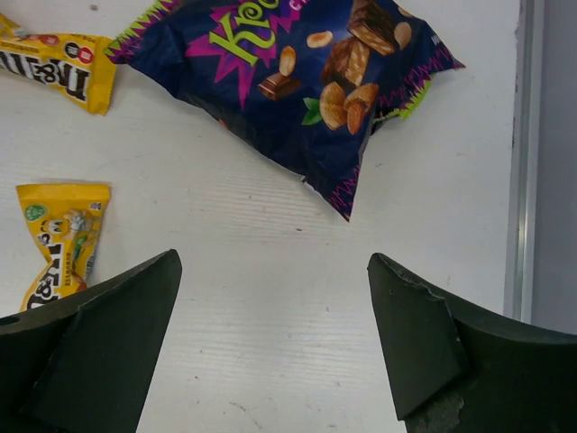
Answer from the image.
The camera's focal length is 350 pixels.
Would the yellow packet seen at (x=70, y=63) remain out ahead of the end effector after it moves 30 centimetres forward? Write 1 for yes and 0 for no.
0

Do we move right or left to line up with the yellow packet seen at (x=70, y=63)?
left

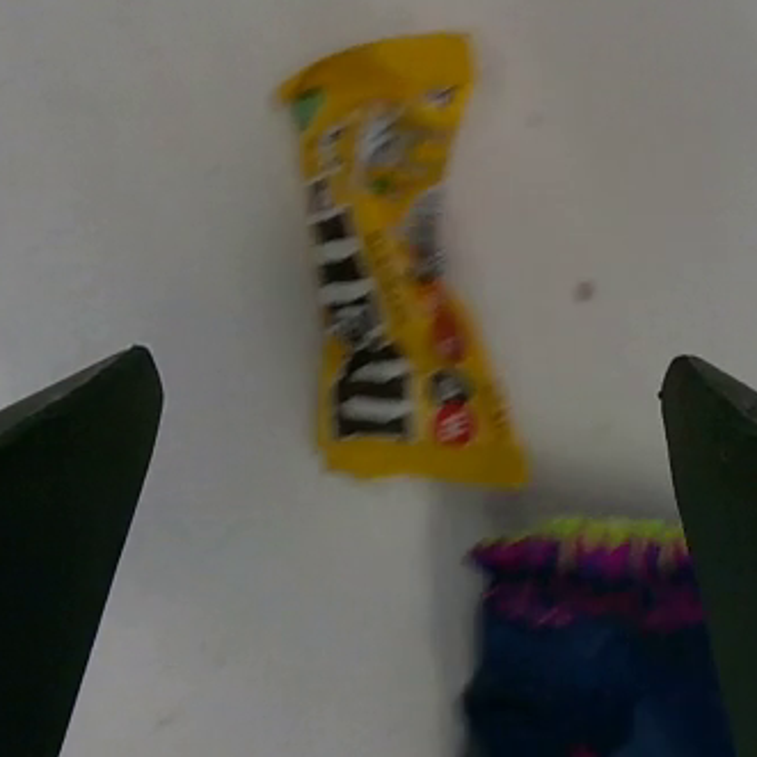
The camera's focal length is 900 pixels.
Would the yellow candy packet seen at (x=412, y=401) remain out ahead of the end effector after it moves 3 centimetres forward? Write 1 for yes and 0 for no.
1

